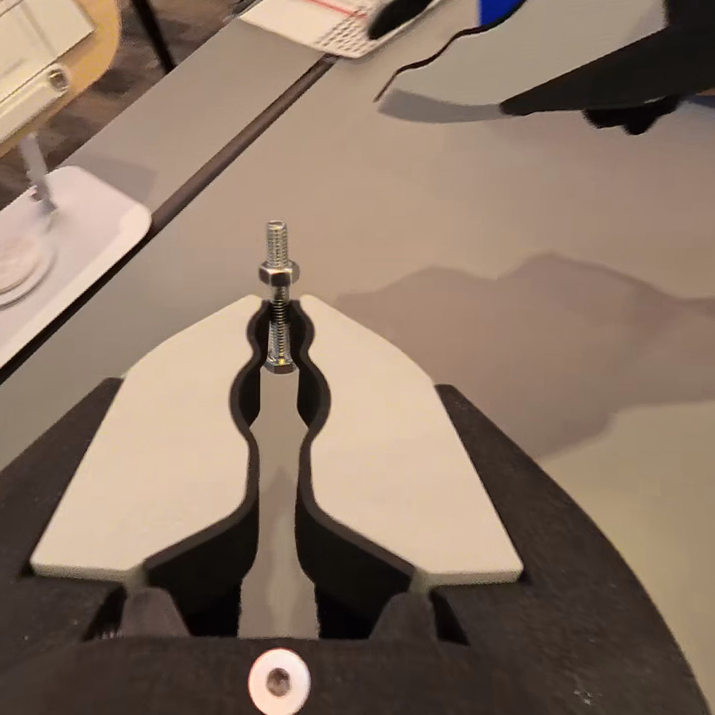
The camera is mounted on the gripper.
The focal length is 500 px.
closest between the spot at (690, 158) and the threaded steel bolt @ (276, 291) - The threaded steel bolt @ (276, 291)
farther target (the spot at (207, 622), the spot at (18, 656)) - The spot at (207, 622)
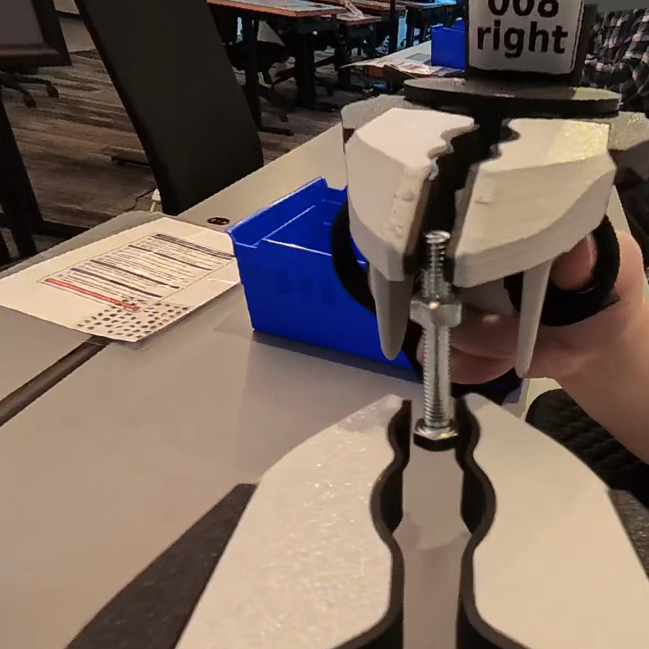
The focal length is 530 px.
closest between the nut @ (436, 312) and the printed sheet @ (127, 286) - The nut
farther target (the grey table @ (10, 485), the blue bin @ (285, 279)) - The blue bin
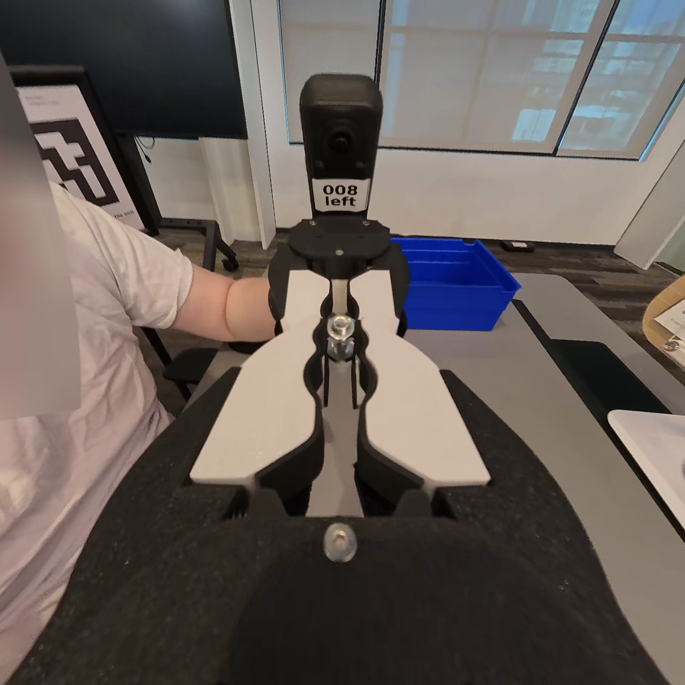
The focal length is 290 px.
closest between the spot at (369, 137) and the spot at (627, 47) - The spot at (369, 137)
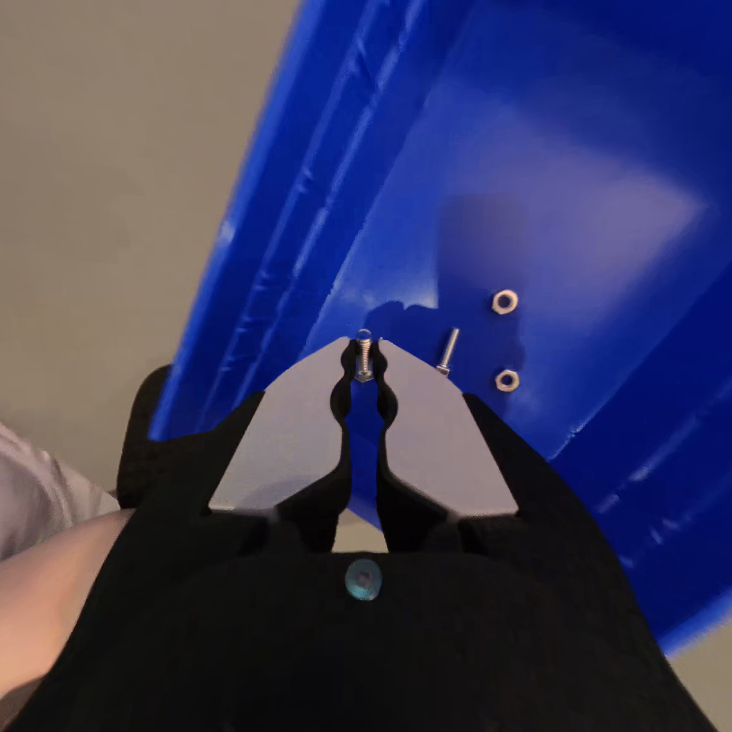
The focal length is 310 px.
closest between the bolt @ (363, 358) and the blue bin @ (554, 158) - The bolt
